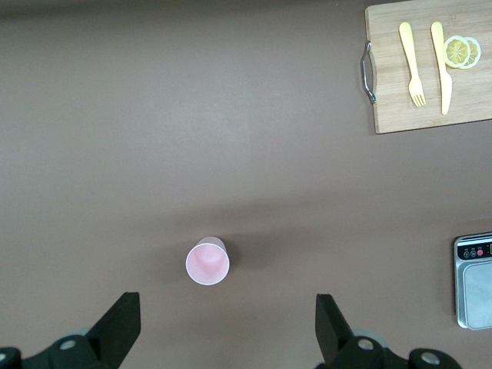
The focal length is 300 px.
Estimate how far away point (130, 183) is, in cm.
58.2
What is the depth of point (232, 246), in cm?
60.8
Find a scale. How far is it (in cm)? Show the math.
Location: (473, 247)
Edge pixels: (473, 234), (473, 329)
Size in pixels = 329 - 234 = 95 px
Actual size ≈ 20.2 cm
Depth = focal length * actual size / size in pixels = 300 * 20.2 / 95 = 63.8 cm
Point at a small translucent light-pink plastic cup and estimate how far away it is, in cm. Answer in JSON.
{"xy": [207, 260], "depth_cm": 59.6}
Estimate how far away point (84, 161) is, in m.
0.572
